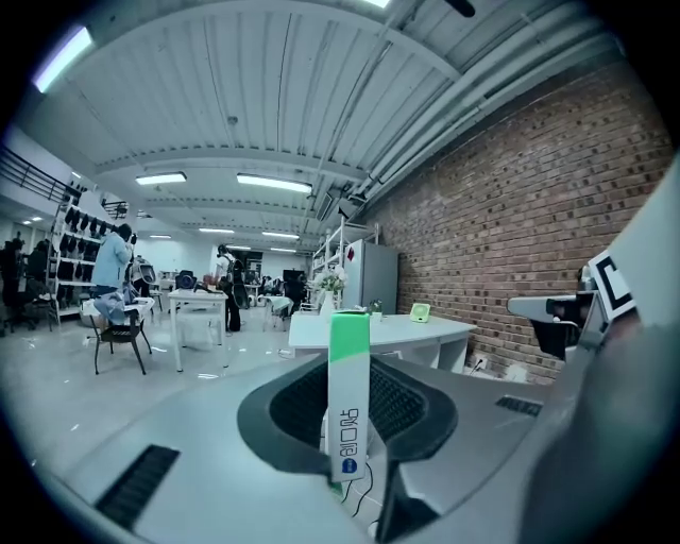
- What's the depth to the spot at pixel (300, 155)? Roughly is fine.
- Roughly 208 cm.
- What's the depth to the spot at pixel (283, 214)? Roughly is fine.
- Roughly 379 cm.
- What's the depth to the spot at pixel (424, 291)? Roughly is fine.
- Roughly 160 cm.
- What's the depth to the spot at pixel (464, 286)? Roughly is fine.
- Roughly 117 cm.
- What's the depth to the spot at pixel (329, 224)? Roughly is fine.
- Roughly 415 cm.
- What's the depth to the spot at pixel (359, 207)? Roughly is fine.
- Roughly 296 cm.
